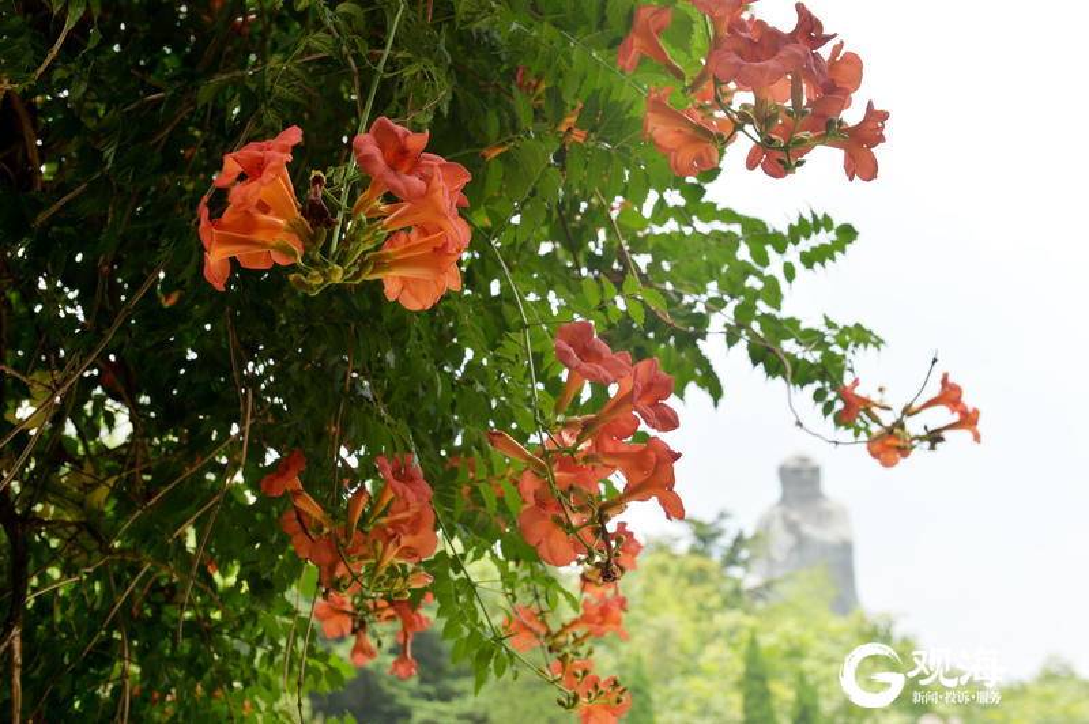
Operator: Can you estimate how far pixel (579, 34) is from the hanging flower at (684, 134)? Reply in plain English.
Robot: Around 0.14 m.
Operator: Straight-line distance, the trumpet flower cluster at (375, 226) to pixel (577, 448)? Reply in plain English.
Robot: Close to 0.28 m.
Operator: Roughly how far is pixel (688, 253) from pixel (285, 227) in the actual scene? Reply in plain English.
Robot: It's about 0.94 m.
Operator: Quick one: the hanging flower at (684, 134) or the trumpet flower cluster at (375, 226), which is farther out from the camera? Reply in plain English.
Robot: The hanging flower, it's more distant.
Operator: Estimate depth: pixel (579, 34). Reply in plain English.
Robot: 1.42 m or so.
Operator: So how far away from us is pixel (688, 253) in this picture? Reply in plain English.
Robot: Roughly 1.95 m from the viewpoint.
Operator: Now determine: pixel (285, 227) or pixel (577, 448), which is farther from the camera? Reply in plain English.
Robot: Pixel (577, 448) sits farther back.
